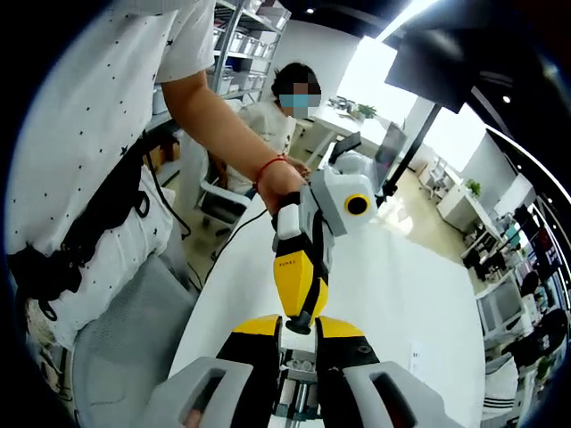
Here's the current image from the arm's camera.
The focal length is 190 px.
(1) Find the distance between point (441, 232) and the camera. Answer in mm.
Solution: Approximately 2650 millimeters.
(2) How far would I have to move to get from point (382, 121) to point (307, 284) in a straight line, in mm?
Solution: Looks like 4272 millimeters.
(3) Length of the straight line joining point (163, 242) and point (378, 144), in mm?
Solution: 2058 millimeters or so.
(4) What's the depth of point (378, 144) in this frame, in mm?
Solution: It's 1737 millimeters away.
(5) Which object has the greater depth, point (358, 182) or point (163, 242)?
Solution: The farther one is point (163, 242).
(6) For this image, determine the depth of point (382, 121). Answer in mm.
Solution: Its depth is about 3254 millimeters.
